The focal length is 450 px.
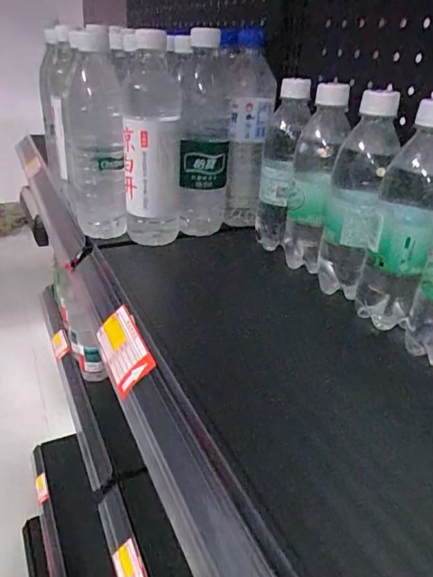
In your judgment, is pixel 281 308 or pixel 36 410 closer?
pixel 281 308

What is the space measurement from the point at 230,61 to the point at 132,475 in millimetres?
615

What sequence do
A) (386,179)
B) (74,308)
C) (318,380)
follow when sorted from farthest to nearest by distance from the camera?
(74,308) > (318,380) > (386,179)

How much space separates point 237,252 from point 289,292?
0.097 meters

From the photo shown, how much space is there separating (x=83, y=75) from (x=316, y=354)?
40.8 cm

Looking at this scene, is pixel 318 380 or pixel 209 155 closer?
pixel 318 380

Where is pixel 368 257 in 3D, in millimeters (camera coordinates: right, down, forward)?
(133, -27, 398)

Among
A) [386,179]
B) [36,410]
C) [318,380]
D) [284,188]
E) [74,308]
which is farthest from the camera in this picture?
[36,410]

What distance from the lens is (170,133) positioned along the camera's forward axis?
1.633ft

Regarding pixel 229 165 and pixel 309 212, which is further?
pixel 229 165

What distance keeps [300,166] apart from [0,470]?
2.125 meters

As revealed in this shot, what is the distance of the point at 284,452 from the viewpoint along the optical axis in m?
0.445

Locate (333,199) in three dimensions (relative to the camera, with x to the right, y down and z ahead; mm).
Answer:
(110, -84, 425)

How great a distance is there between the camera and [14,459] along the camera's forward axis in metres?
2.040

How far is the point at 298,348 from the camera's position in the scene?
481 mm

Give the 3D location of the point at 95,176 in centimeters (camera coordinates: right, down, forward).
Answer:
(-13.7, -12.7, 51.4)

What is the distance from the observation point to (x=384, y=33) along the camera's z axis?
409 mm

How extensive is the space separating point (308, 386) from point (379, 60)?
1.019ft

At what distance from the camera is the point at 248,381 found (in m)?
0.507

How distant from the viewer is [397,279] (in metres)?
0.376

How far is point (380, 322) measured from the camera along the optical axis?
406 millimetres

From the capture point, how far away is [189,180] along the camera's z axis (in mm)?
535

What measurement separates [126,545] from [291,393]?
36.0 cm
